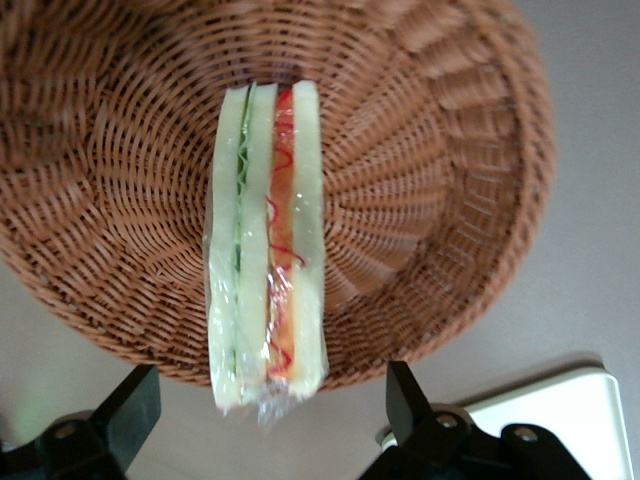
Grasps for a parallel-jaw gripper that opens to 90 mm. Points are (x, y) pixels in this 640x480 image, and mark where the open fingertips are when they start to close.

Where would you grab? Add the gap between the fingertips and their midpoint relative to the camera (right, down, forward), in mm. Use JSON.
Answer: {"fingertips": [[175, 330], [359, 309]], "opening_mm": 88, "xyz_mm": [-27, 35, 183]}

